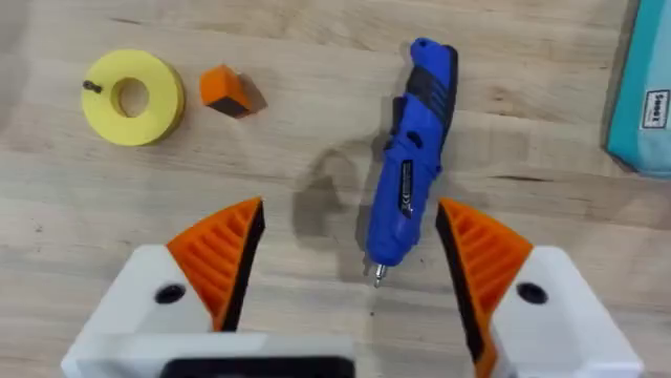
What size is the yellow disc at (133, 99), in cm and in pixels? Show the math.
Real span: about 8.9 cm
Opposite edges: (96, 62), (165, 132)
Apparent span = sqrt((165 - 96)^2 + (132 - 62)^2) = 98 px
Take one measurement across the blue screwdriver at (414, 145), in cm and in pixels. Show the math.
Real span: about 20.0 cm
Opposite edges: (388, 267), (437, 43)
Apparent span = sqrt((437 - 388)^2 + (267 - 43)^2) = 229 px
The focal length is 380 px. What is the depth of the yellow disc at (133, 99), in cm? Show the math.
Depth = focal length * real span / apparent span = 380 * 8.9 / 98 = 34.5 cm
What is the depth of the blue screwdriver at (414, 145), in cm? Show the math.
Depth = focal length * real span / apparent span = 380 * 20.0 / 229 = 33.2 cm
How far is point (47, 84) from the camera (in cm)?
36.7
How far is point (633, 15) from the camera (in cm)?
36.8
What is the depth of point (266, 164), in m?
0.373
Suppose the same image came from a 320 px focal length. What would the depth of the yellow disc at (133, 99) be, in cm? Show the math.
Depth = focal length * real span / apparent span = 320 * 8.9 / 98 = 29.1 cm
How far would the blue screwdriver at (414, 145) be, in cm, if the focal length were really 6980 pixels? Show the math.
Depth = focal length * real span / apparent span = 6980 * 20.0 / 229 = 609.6 cm
